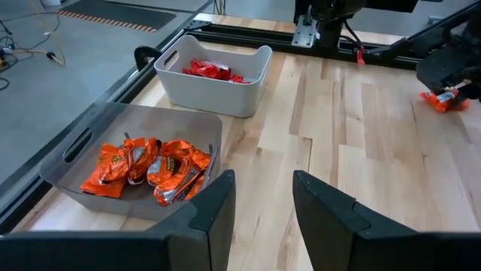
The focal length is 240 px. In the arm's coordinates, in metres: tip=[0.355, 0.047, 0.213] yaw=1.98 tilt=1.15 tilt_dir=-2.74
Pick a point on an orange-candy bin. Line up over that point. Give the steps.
Orange-candy bin: pixel (131, 143)
Going straight down, the gripper lands: below the picture
Gap right in the picture ~ -0.162 m
Gap up in the picture ~ 0.170 m
Picture right, in the arm's axes = (cos(yaw), sin(yaw)) = (cos(1.98), sin(1.98)) = (-0.398, 0.917)
Picture up, in the arm's axes = (-sin(yaw), cos(yaw)) = (-0.917, -0.398)
Move = gap right * picture right + gap up * picture up = -0.162 * (-0.398, 0.917) + 0.170 * (-0.917, -0.398) = (-0.091, -0.216) m
Goal = tip + move = (0.355, 0.047) + (-0.091, -0.216) = (0.264, -0.169) m
Distance to move = sqrt((-0.091)**2 + (-0.216)**2) = 0.234 m
Lined up before moving (within 0.02 m)? 0.234 >= 0.02, so no
